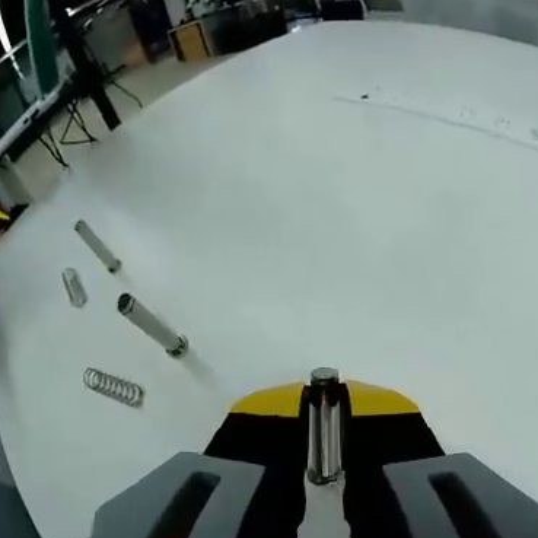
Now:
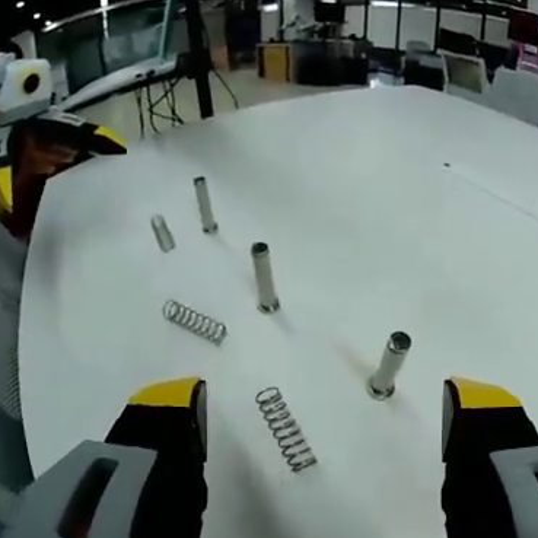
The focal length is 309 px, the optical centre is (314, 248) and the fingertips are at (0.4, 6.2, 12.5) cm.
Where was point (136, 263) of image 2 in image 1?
[59, 330]
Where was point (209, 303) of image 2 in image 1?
[124, 361]
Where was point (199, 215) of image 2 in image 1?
[98, 257]
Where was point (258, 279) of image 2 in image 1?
[145, 329]
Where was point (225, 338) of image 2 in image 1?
[144, 398]
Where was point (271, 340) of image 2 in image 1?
[185, 386]
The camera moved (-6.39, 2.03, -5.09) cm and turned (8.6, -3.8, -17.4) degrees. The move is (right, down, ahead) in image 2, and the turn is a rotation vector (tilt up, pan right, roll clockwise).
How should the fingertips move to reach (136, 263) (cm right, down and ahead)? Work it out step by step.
Match in image 1: (59, 330)
Lens distortion: too large to triangulate
Depth ≈ 26.5 cm
Right of the camera ≈ -17.3 cm
Down from the camera ≈ 1.4 cm
From the fingertips = (right, down, depth) − fingertips = (-17.3, 1.4, 26.5) − (0.4, 6.2, 12.5) = (-17.7, -4.8, 14.0) cm
Would closing now pinch that exact spot? no
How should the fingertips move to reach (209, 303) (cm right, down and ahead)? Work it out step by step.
Match in image 1: (124, 361)
Lens distortion: too large to triangulate
Depth ≈ 23.0 cm
Right of the camera ≈ -8.3 cm
Down from the camera ≈ 4.4 cm
From the fingertips = (right, down, depth) − fingertips = (-8.3, 4.4, 23.0) − (0.4, 6.2, 12.5) = (-8.7, -1.8, 10.5) cm
Would closing now pinch that exact spot? no
